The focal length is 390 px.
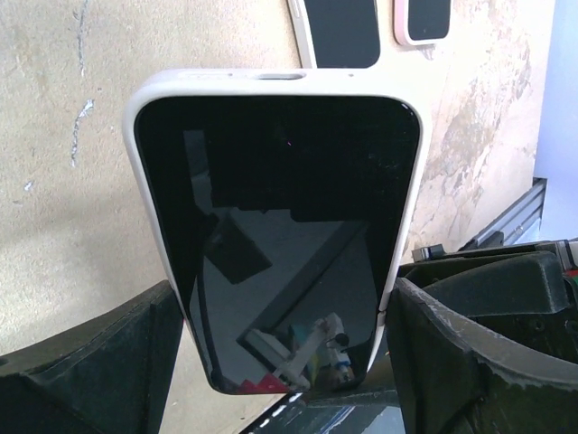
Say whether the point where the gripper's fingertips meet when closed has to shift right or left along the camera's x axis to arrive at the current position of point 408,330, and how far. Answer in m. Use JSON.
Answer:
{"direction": "right", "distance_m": 0.035}

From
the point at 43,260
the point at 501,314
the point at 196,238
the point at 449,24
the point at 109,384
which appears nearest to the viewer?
the point at 109,384

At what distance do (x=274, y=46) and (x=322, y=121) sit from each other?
0.540ft

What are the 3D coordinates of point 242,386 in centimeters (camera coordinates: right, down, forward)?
(-1.8, 6.5, 14.9)

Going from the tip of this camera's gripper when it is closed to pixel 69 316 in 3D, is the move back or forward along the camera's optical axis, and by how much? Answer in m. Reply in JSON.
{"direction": "forward", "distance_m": 0.042}

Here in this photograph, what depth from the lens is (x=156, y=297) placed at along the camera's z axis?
0.394 feet

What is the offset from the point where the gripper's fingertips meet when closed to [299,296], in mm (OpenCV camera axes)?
(4, -1, -22)

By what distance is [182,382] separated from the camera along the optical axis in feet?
0.798

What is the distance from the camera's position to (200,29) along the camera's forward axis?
20.2 cm

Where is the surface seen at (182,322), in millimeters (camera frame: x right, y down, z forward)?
(-37, 37, 139)

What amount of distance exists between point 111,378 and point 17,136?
4.83 inches

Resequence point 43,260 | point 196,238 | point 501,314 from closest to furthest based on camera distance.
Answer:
point 196,238 < point 501,314 < point 43,260

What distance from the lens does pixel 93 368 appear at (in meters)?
0.080

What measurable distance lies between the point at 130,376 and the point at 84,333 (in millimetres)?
16

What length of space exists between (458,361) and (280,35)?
0.215m

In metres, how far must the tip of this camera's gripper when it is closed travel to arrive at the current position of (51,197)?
0.112

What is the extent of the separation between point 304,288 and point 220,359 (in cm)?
4.4

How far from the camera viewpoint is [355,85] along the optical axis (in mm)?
87

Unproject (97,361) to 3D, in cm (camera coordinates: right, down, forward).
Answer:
(-4.0, 3.0, 8.2)

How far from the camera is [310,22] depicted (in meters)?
0.233

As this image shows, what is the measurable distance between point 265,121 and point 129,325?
0.060 metres

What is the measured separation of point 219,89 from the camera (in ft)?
0.286

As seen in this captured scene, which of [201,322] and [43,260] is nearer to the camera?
[201,322]

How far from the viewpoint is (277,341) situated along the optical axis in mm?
137

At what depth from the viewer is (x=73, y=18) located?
0.165 m

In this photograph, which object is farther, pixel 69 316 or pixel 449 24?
pixel 449 24

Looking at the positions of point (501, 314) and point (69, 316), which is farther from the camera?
point (69, 316)
